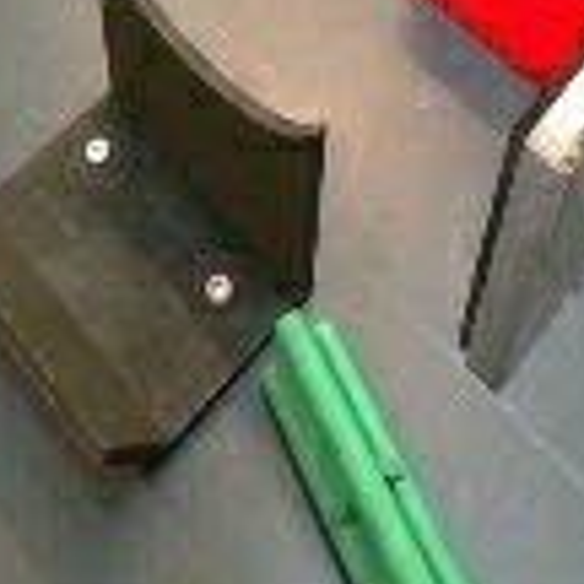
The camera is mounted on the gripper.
Calculate the distance from pixel (548, 62) to the fixture @ (132, 267). [cm] Leave out the unit. Answer: 20.3
For the log: distance between pixel (186, 283) and pixel (116, 516) in cm? Leave out the unit. Answer: 7.5
what's the real distance pixel (51, 478) to pixel (456, 565)
[cm] Leave out the unit. Answer: 14.7
Estimate the distance that separates pixel (343, 565) and pixel (402, 316). [cm] Leave out the unit. Answer: 8.3
